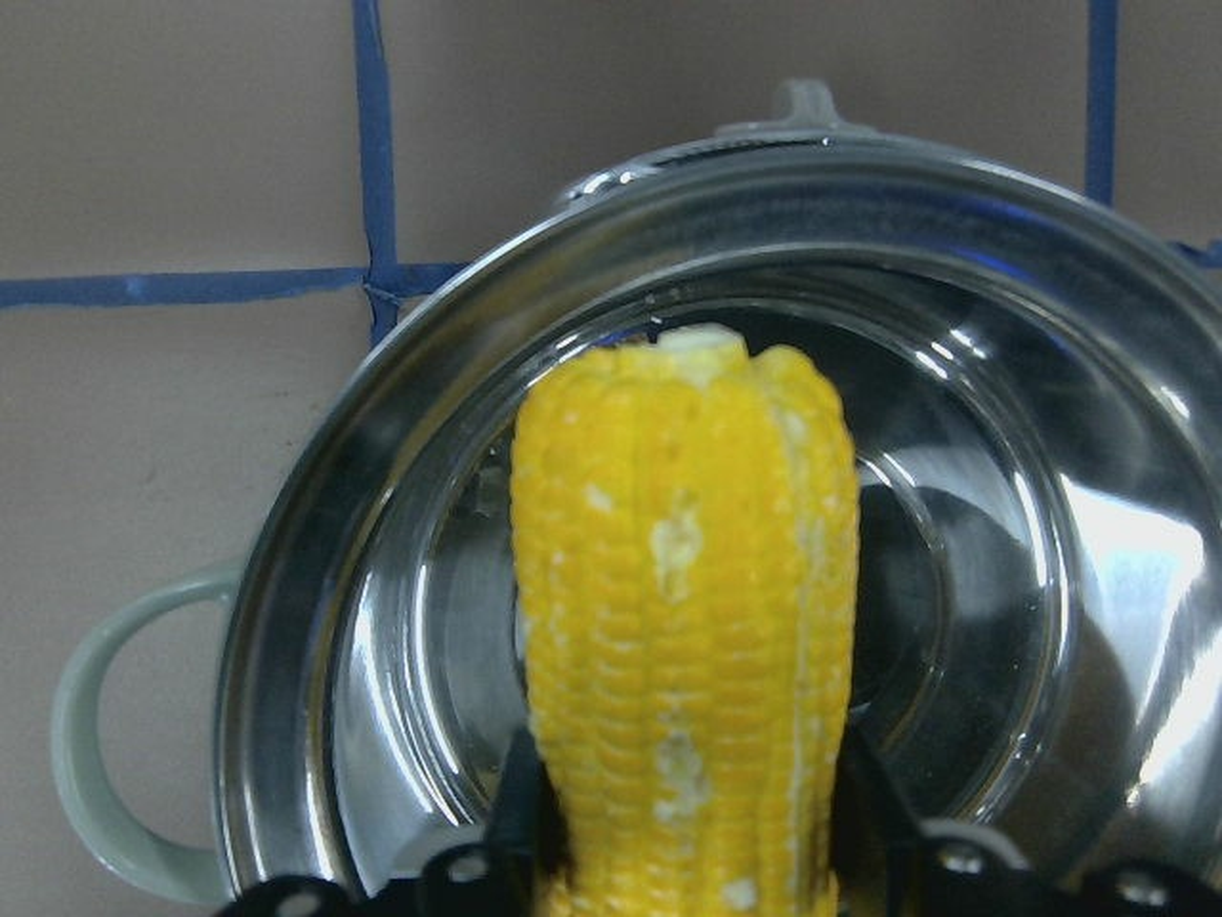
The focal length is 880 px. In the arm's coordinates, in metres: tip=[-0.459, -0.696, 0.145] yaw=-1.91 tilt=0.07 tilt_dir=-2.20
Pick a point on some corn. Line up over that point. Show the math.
Corn: at (688, 633)
Where the gripper would land: (684, 778)
Offset right in the image: about -0.003 m
Offset up in the image: about 0.037 m
Image right, in the arm's axes = (cos(yaw), sin(yaw)) = (cos(-1.91), sin(-1.91)) = (-0.333, -0.943)
Image up, in the arm's axes = (-sin(yaw), cos(yaw)) = (0.943, -0.333)
Move = offset right * image right + offset up * image up = -0.003 * (-0.333, -0.943) + 0.037 * (0.943, -0.333) = (0.036, -0.009) m
Target = tip + move = (-0.459, -0.696) + (0.036, -0.009) = (-0.423, -0.705) m
Distance to move = sqrt(0.036^2 + (-0.009)^2) = 0.037 m
Already lined up (within 0.02 m)? 0.037 >= 0.02, so no
